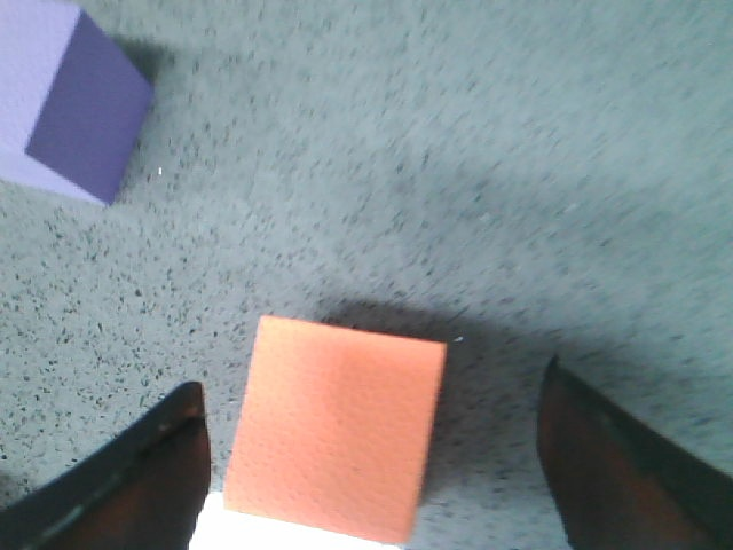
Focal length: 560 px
An arrow drawn on the photo from the purple cube at (75, 97) to the orange cube at (329, 453) points which way horizontally, left or right?
Answer:
Right.
Would a line sliding down from the top of the photo reach the purple cube at (75, 97) before the orange cube at (329, 453)?
Answer:
Yes.
Suppose the orange cube at (329, 453) and the purple cube at (75, 97) trade spots. Would the orange cube at (329, 453) then be the one farther right in the image?
Answer:
No.
With scissors working down from the picture's top, which of the orange cube at (329, 453) or the purple cube at (75, 97) do they reach first?
Answer:
The purple cube.
